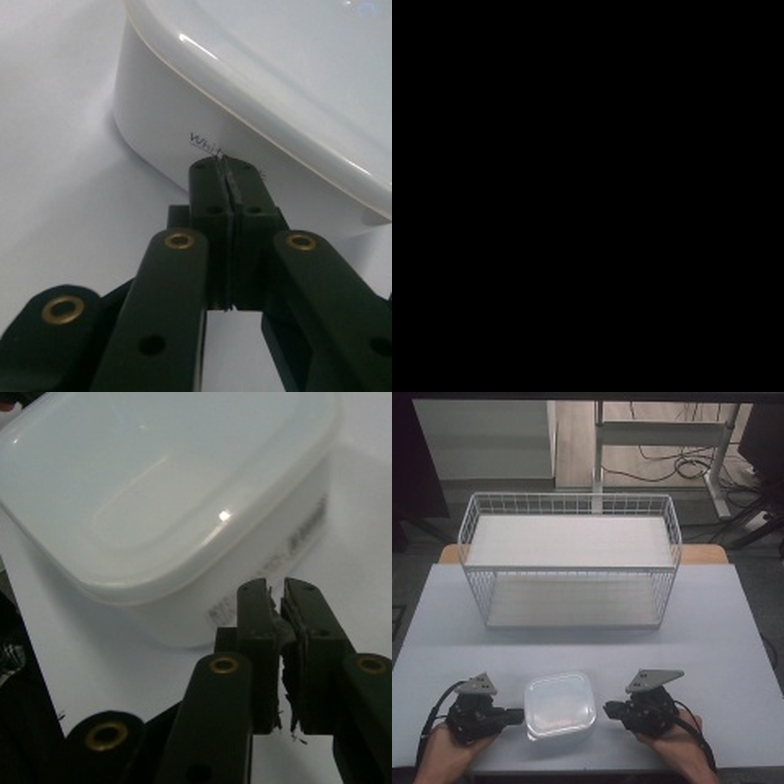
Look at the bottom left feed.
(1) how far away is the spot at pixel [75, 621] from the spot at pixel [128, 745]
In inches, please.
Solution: Just about 6 in.
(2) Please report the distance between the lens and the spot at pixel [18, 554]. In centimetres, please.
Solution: About 22 cm.
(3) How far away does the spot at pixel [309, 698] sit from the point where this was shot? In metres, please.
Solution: Depth: 0.07 m.
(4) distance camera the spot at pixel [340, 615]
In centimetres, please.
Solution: Looks like 14 cm.
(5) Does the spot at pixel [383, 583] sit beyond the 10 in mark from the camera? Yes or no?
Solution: No.
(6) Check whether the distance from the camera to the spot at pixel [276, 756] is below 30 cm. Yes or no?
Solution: Yes.
